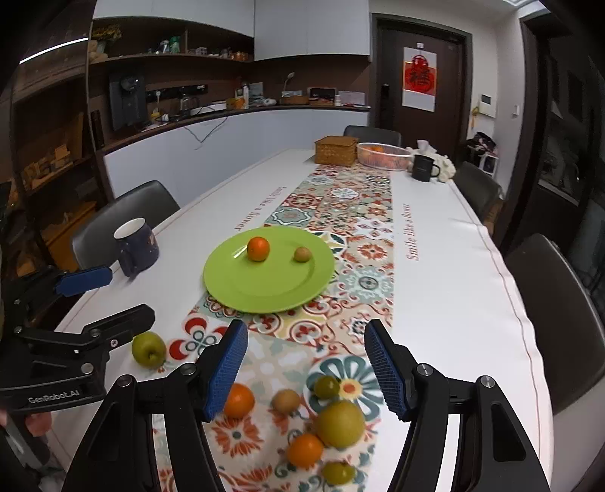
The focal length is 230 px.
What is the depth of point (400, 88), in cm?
168.1
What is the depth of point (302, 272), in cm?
38.4
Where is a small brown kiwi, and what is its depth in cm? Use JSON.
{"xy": [301, 254], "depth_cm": 39.5}
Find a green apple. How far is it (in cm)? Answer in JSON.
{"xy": [148, 348], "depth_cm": 22.3}
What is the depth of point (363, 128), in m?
1.267
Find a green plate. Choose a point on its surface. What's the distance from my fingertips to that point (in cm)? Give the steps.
Where the fingertips would meet: at (307, 325), depth ≈ 12.9 cm
Green plate: at (265, 288), depth ≈ 35.8 cm
Forward = object depth - fingertip depth = 35.8 - 12.9 = 22.9 cm
Right of the fingertips ≈ -6.4 cm
Down from the fingertips ≈ 0.6 cm
Straight-line distance = sqrt(forward^2 + right^2 + down^2) = sqrt(22.9^2 + (-6.4)^2 + 0.6^2) = 23.8 cm
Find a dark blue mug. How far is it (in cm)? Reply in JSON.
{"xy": [137, 246], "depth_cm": 36.4}
